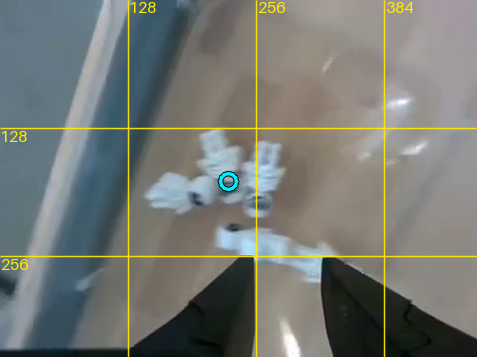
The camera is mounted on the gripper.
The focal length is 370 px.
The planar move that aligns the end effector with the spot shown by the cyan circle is 2.3 centimeters to the left and 0.9 centimeters up.
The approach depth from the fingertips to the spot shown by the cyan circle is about 6.8 centimeters.
